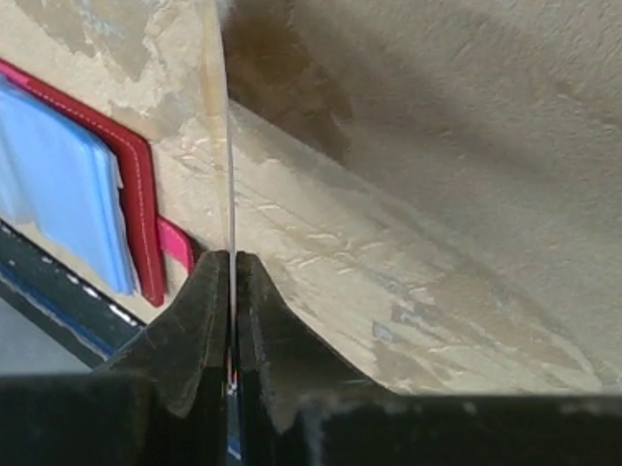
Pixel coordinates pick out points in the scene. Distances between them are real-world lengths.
A straight line from the point at (x=564, y=237) to the point at (x=606, y=232) would be 0.9 cm long.
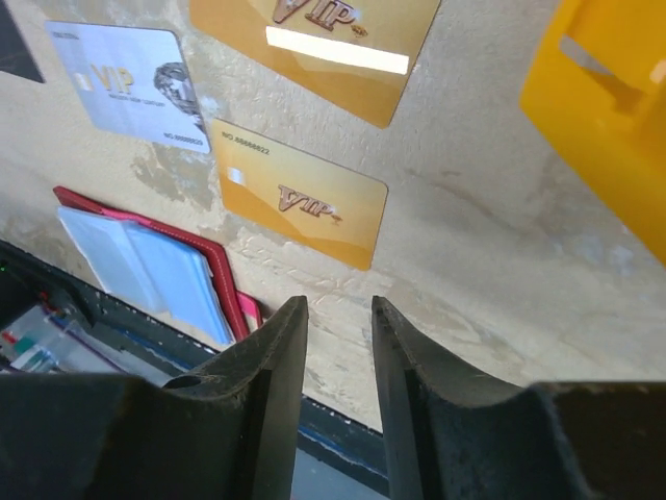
A straight line from the point at (x=206, y=52) to the point at (x=108, y=305) would be 34.9 cm long.
